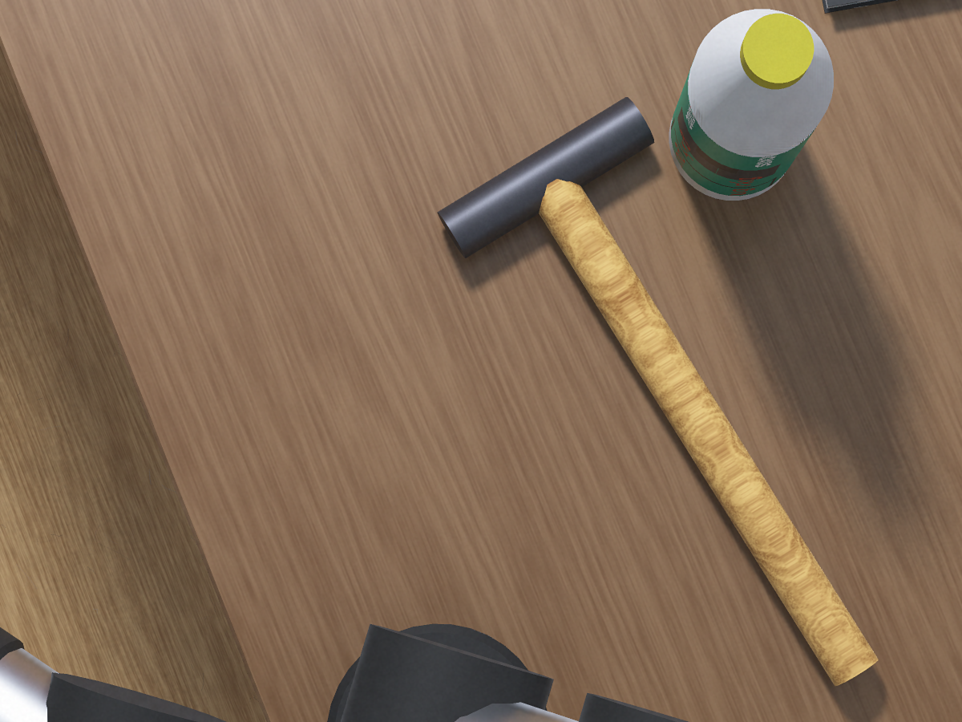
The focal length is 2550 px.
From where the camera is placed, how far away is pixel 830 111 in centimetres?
127.9

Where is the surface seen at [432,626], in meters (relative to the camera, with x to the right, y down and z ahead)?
(-0.023, 0.127, 1.222)

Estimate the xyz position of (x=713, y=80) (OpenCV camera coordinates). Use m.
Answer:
(0.102, -0.123, 1.120)

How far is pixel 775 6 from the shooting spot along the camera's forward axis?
1285 millimetres

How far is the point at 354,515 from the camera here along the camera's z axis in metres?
1.260

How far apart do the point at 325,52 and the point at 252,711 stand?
84.0cm

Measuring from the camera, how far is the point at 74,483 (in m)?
2.016

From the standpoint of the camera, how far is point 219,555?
125.8 cm

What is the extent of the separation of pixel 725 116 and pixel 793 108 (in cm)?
3.1

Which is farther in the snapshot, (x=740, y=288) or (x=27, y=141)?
(x=27, y=141)

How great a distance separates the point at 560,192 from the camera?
1250 millimetres

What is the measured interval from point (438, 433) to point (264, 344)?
9.8cm

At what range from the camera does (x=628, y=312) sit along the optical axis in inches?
48.98

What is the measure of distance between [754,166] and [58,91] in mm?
357

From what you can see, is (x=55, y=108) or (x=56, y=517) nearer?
(x=55, y=108)

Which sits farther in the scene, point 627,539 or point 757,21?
point 627,539

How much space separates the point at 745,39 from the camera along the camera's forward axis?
1076 millimetres
